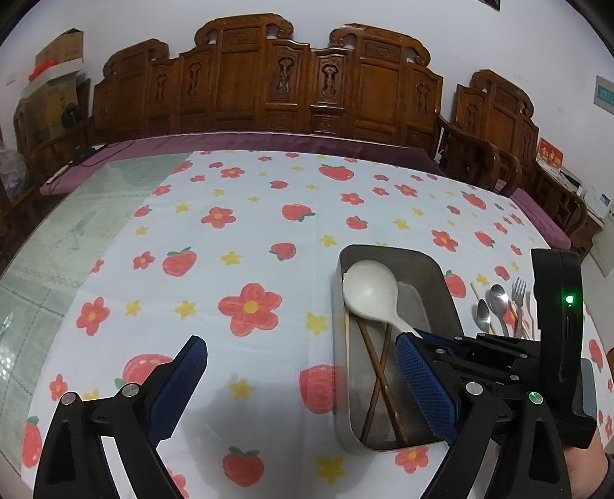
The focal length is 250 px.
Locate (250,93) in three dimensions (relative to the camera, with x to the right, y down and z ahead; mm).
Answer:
(-278, -796, 1076)

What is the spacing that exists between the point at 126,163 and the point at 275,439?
783 millimetres

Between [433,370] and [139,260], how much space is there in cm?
36.6

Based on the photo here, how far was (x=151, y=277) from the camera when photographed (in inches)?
11.14

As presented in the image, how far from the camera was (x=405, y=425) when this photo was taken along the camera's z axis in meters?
0.177

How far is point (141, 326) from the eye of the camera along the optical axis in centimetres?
23.0

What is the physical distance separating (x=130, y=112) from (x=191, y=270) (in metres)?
1.483

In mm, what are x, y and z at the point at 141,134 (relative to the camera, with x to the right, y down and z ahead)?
(-970, -706, 1143)

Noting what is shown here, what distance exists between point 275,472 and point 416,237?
0.387 meters

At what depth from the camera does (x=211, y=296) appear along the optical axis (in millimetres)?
274

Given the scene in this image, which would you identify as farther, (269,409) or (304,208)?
(304,208)

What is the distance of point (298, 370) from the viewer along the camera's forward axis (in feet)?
0.715

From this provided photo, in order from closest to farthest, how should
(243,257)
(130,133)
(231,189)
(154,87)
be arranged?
(243,257)
(231,189)
(154,87)
(130,133)

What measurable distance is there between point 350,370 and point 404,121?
1273 millimetres

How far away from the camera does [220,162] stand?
0.558 meters

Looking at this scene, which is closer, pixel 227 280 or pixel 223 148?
pixel 227 280

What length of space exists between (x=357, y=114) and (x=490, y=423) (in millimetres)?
1308

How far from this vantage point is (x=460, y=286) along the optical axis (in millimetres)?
319

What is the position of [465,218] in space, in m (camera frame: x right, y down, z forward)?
(0.352, -0.075, 0.476)

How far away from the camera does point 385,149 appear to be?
1.078 metres

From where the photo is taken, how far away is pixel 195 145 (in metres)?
0.971

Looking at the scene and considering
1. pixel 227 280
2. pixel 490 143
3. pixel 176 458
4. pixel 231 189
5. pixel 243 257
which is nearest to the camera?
pixel 176 458

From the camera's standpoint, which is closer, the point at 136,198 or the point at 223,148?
the point at 136,198
